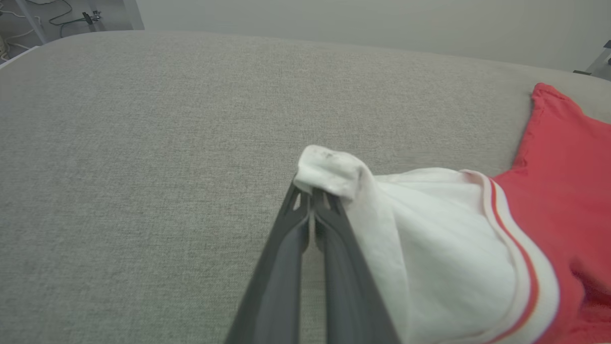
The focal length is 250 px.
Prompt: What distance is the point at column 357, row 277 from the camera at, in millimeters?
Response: 64

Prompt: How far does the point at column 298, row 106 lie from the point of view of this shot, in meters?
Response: 0.236

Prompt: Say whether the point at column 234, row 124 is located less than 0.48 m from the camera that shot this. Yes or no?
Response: yes

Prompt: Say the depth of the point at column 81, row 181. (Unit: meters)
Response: 0.166

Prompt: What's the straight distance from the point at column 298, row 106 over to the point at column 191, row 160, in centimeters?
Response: 11.0

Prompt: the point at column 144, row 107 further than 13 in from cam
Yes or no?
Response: no

